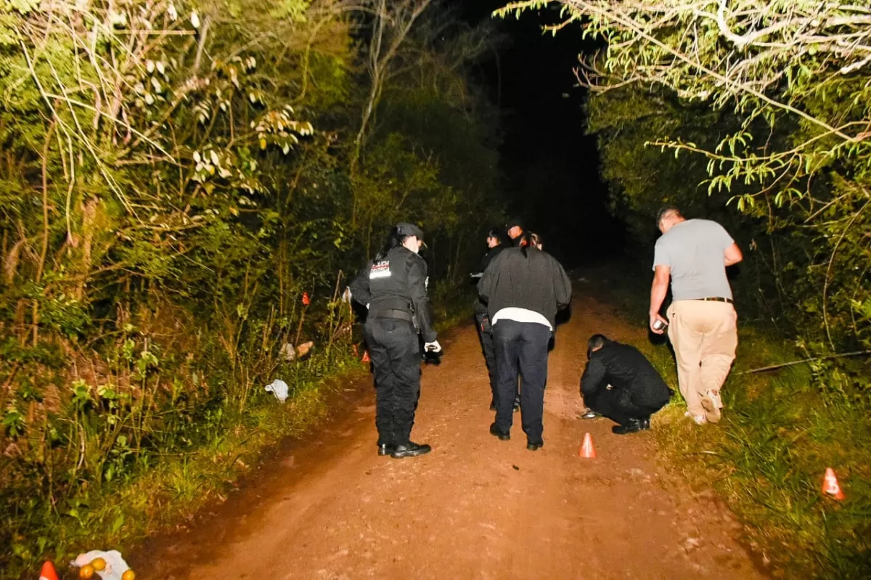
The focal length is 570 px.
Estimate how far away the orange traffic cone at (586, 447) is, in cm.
523.4
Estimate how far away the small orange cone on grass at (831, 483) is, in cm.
412.1
